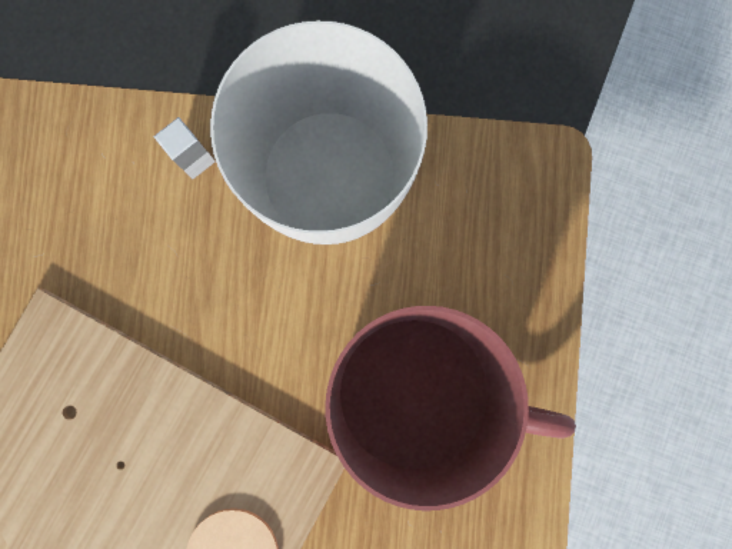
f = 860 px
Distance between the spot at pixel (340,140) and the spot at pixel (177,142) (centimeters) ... 9.5
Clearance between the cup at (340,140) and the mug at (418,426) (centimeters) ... 3.8
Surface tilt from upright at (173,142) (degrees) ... 90
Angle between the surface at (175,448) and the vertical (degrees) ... 90
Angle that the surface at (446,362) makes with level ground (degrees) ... 0
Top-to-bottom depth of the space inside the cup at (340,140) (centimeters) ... 10.9
